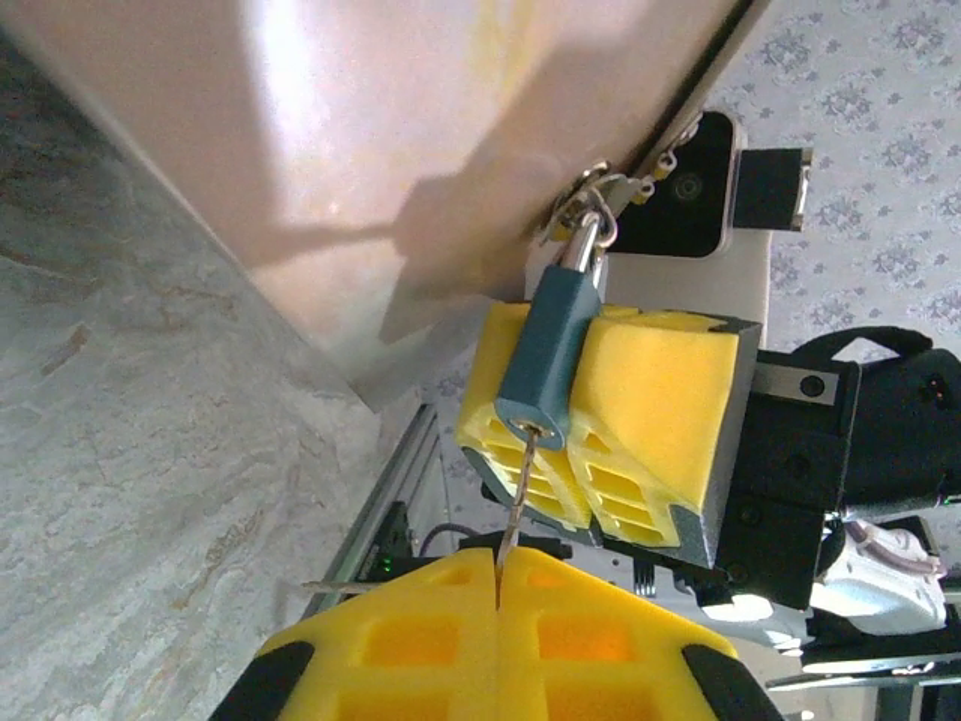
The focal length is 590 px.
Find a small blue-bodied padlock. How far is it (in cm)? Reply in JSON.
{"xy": [532, 398], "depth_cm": 9.2}
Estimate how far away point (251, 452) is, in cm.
30.5
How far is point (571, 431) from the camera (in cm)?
10.2
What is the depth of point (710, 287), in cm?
18.0
